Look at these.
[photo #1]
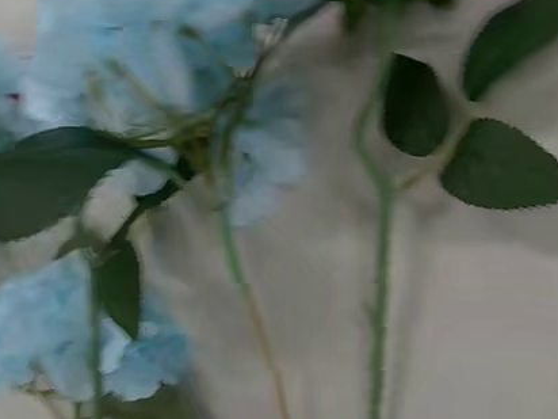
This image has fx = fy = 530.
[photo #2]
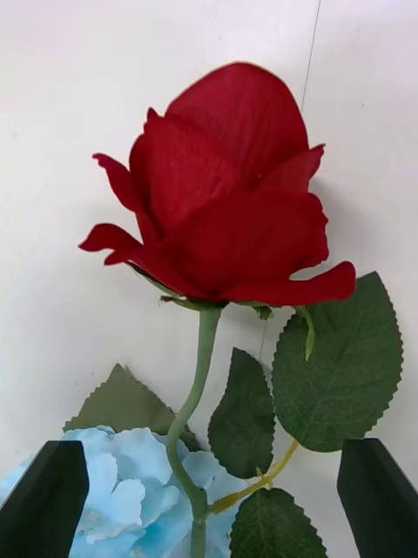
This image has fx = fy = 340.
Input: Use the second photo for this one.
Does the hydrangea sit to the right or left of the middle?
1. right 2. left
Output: 2.
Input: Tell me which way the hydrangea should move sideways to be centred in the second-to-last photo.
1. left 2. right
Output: 2.
